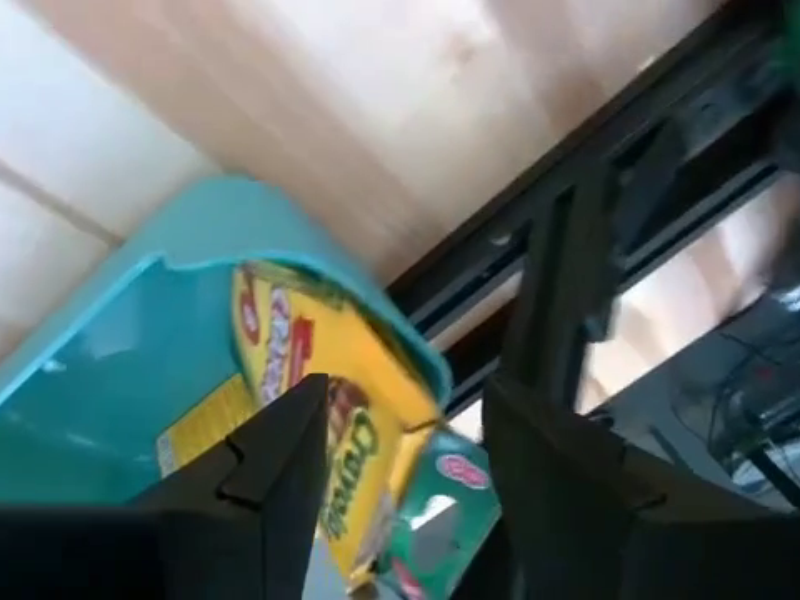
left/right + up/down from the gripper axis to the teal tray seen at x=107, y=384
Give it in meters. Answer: left: 0.107, then down: 0.047
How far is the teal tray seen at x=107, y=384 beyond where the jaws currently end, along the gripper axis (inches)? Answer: 3.5
